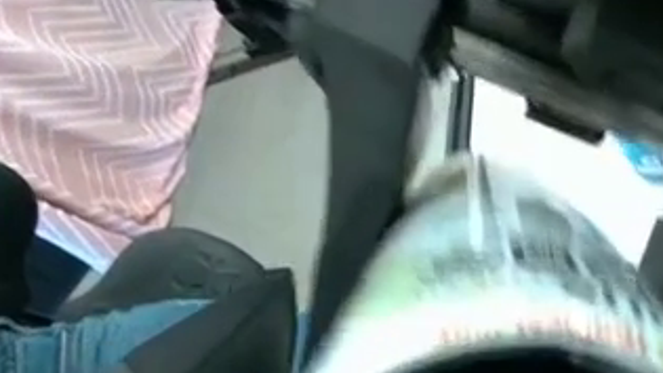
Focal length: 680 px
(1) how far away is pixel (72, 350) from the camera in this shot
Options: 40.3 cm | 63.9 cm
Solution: 63.9 cm
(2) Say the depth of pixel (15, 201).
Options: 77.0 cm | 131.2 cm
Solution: 77.0 cm
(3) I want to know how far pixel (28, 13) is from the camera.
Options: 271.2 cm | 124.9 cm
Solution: 124.9 cm
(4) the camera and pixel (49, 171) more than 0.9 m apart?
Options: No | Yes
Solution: Yes
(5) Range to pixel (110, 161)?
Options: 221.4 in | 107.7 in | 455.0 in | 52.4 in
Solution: 52.4 in
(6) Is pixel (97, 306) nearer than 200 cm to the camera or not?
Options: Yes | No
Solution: Yes
